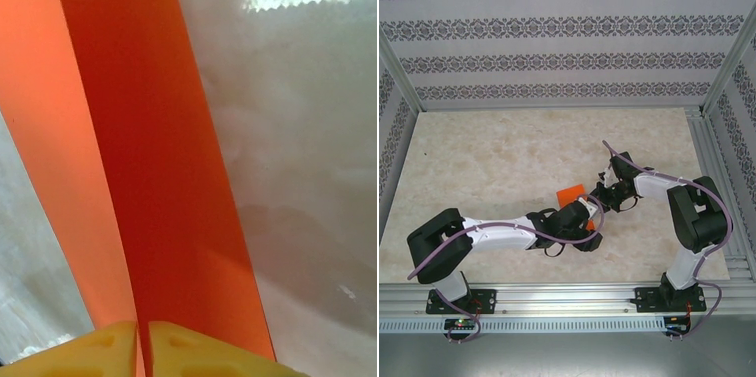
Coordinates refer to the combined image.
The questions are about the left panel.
whats the distance gripper tips -> the paper at x=121, y=146
Tell me briefly.
=> Right now, the paper at x=121, y=146 is 4.6 centimeters from the gripper tips.
